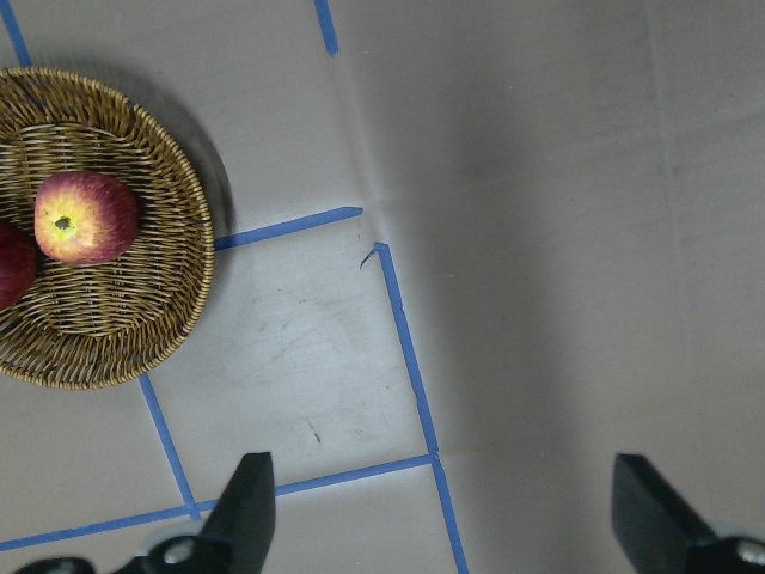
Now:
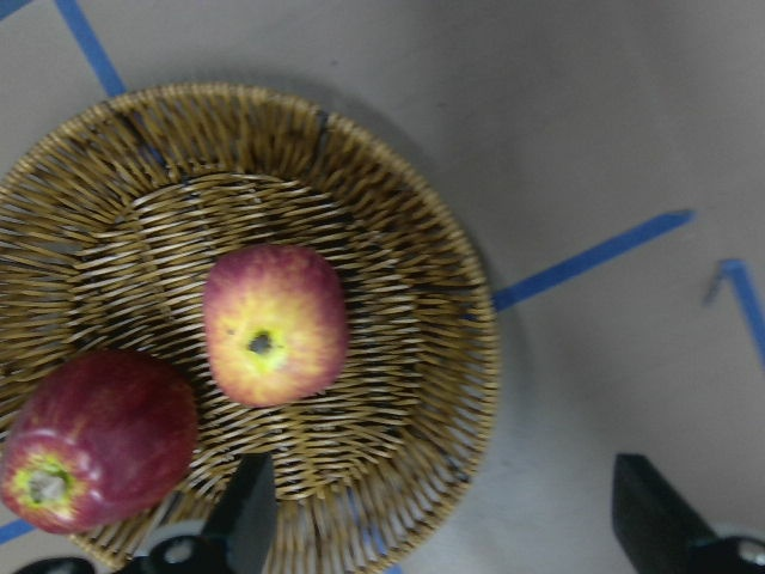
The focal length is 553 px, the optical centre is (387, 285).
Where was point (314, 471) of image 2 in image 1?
[109, 321]
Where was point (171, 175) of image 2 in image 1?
[47, 118]
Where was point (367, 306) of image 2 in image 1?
[157, 224]
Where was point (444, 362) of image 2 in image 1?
[191, 266]
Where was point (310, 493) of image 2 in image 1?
[103, 334]
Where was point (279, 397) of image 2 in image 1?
[69, 256]
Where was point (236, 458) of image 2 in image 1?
[59, 302]
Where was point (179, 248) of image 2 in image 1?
[46, 163]
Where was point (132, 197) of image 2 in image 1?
[20, 126]
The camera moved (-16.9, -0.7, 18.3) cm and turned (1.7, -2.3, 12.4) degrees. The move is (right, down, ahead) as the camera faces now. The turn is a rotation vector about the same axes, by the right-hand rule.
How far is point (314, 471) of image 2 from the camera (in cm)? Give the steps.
In image 1: (109, 321)
Lens distortion: small
Corrected for the turn = (109, 321) rotated by (-1.7, 2.3, -12.4) degrees = (151, 392)
Disparity in x = 151 - 314 = -163 px
Pixels from centre = 151 - 387 = -236 px
Depth = (focal length * move right - pixels from centre * move ahead) / disparity = (553 * (-16.9) - (-236) * 18.3) / (-163) = (-9345.7 - (-4318.8)) / (-163) = -5026.9 / (-163) = 30.8 cm
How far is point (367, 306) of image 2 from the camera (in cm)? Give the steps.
In image 1: (157, 224)
Lens distortion: small
Corrected for the turn = (157, 224) rotated by (-1.7, 2.3, -12.4) degrees = (177, 289)
Disparity in x = 177 - 367 = -190 px
Pixels from centre = 177 - 387 = -210 px
Depth = (focal length * move right - pixels from centre * move ahead) / disparity = (553 * (-16.9) - (-210) * 18.3) / (-190) = (-9345.7 - (-3843)) / (-190) = -5502.7 / (-190) = 29.0 cm
